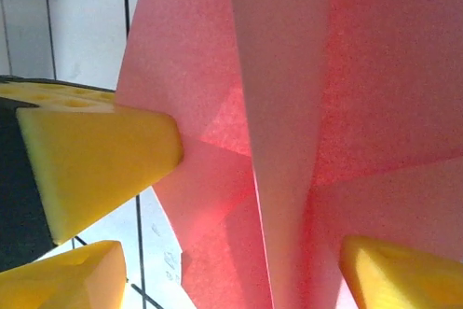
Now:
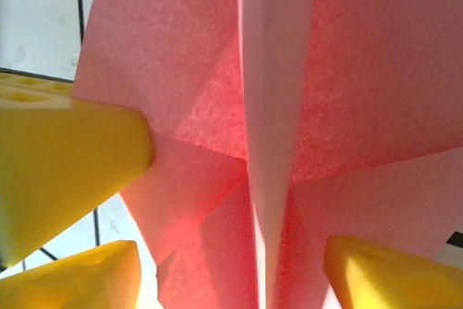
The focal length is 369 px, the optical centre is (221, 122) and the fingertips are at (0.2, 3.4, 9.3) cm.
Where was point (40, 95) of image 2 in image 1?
[89, 102]
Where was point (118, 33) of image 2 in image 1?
[153, 48]
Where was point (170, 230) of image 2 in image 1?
[195, 223]
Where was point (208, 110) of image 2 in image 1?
[232, 116]
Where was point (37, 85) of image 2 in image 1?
[87, 94]
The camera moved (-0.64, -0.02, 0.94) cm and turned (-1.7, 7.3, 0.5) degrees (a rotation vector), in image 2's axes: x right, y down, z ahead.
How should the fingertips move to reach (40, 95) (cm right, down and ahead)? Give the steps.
Same point in image 1: (89, 102)
Lens distortion: small
Without the rotation = (89, 102) rotated by (1.7, -7.3, -0.5) degrees = (33, 91)
Parallax in x = 33 - 40 = -7 px, too small to triangulate
Depth: about 9.0 cm
Right of the camera = (x - centre x) * depth / focal length = (40 - 221) * 9.0 / 369 = -4.4 cm
Down from the camera = (y - centre y) * depth / focal length = (95 - 122) * 9.0 / 369 = -0.7 cm
From the fingertips = (right, down, depth) - fingertips = (-4.4, -0.7, 9.0) - (0.2, 3.4, 9.3) = (-4.6, -4.1, -0.3) cm
Between the fingers? no
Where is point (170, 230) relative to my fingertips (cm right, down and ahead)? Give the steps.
Same point in image 1: (195, 223)
Lens distortion: too large to triangulate
Depth: about 9.8 cm
Right of the camera = (x - centre x) * depth / focal length = (170 - 221) * 9.8 / 369 = -1.4 cm
Down from the camera = (y - centre y) * depth / focal length = (230 - 122) * 9.8 / 369 = 2.9 cm
From the fingertips = (right, down, depth) - fingertips = (-1.4, 2.9, 9.8) - (0.2, 3.4, 9.3) = (-1.6, -0.5, 0.5) cm
Between the fingers? maybe
